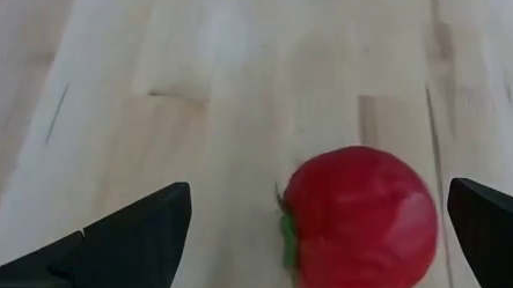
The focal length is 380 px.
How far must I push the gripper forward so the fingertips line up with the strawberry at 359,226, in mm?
18 mm.
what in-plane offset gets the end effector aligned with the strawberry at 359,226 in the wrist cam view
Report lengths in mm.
13 mm right and 20 mm down.
